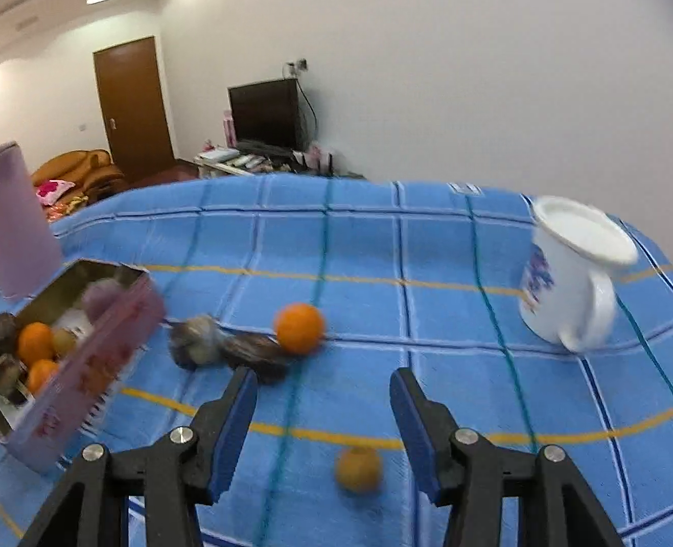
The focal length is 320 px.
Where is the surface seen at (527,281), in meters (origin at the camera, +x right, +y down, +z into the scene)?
(0.162, 0.005, 0.231)

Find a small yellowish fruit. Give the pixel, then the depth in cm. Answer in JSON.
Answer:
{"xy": [357, 469], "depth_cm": 13.3}

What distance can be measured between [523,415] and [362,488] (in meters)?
0.113

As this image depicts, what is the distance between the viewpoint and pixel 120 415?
0.168 metres

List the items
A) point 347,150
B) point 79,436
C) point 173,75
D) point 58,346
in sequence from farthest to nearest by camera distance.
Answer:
point 173,75 → point 347,150 → point 58,346 → point 79,436

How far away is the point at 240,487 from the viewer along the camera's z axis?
13.8 centimetres

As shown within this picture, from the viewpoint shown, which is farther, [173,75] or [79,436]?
[173,75]

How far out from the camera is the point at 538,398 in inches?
6.69

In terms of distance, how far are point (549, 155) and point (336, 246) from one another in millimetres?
1001

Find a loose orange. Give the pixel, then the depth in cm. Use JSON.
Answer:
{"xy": [299, 328], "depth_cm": 20.5}

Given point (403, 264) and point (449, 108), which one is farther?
point (449, 108)

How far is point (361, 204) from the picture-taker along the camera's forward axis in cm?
32.2

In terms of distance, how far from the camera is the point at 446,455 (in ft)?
0.216

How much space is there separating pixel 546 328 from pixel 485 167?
1.068 meters

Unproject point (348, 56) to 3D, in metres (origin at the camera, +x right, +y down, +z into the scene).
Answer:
(0.073, -1.078, 1.285)

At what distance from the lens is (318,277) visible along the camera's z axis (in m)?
0.299

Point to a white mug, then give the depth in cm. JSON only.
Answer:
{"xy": [574, 274], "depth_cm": 17.6}

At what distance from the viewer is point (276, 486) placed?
14.0cm

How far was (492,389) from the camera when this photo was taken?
0.591 feet

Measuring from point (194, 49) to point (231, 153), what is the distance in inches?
60.36
